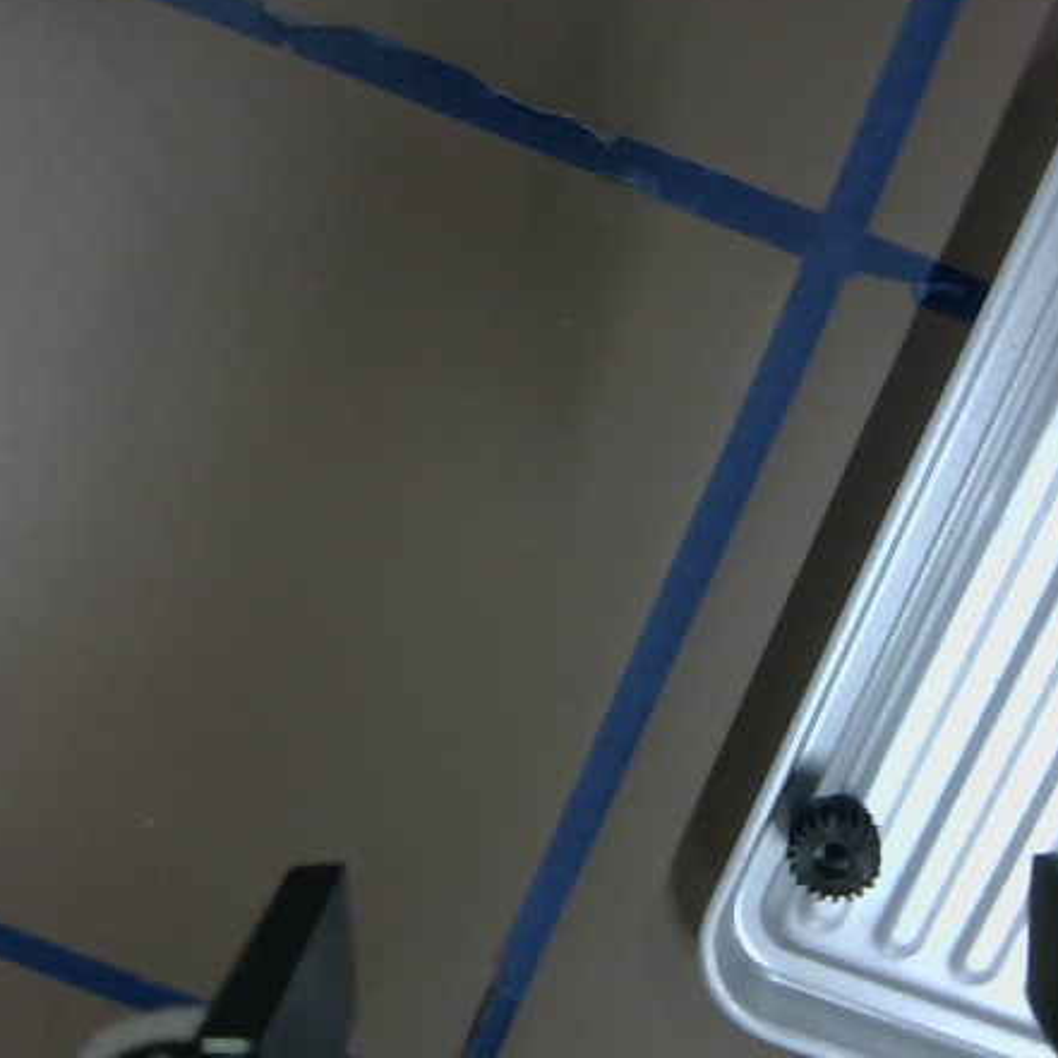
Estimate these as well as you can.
**Does the width of the small black bearing gear at (831, 840) exceed 4.7 cm? Return a boolean.**
False

